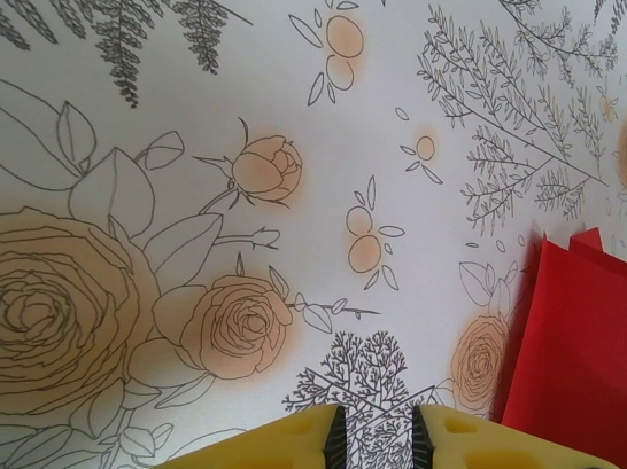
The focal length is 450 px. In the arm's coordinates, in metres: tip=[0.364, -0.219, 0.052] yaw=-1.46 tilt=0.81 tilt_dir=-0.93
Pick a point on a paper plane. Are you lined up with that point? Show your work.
Paper plane: pixel (609, 362)
Spot straight below the gripper: (287, 380)
Error right in the image ≈ 0.140 m
Error up in the image ≈ -0.020 m (measured parallel to the ground, though from here the point appears above the landing spot)
Image right, in the arm's axes = (cos(yaw), sin(yaw)) = (cos(-1.46), sin(-1.46)) = (0.111, -0.994)
Image up, in the arm's axes = (-sin(yaw), cos(yaw)) = (0.994, 0.111)
Move = error right × image right + error up × image up = 0.140 × (0.111, -0.994) + (-0.020) × (0.994, 0.111) = (-0.004, -0.141) m
Target = tip + move = (0.364, -0.219) + (-0.004, -0.141) = (0.360, -0.360) m
Length of the move = √((-0.004)² + (-0.141)²) = 0.141 m
Lined up (within 0.02 m)? 0.141 ≥ 0.02, so no
